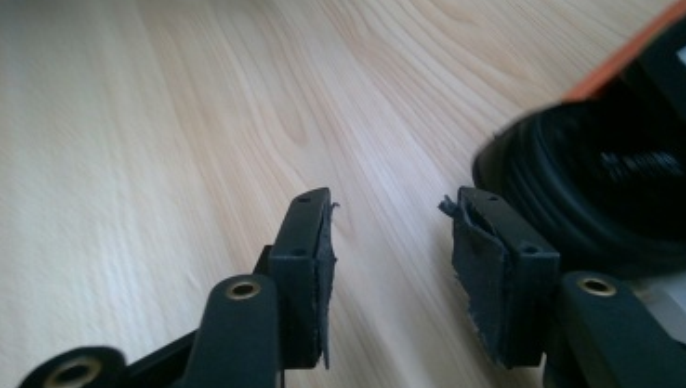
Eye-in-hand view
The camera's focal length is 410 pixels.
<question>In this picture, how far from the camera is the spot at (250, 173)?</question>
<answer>Its depth is about 16 centimetres.</answer>
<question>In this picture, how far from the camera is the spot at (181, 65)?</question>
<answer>Its depth is about 19 centimetres.</answer>
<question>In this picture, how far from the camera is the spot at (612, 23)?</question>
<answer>Its depth is about 25 centimetres.</answer>
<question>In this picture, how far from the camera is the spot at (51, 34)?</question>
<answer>Its depth is about 19 centimetres.</answer>
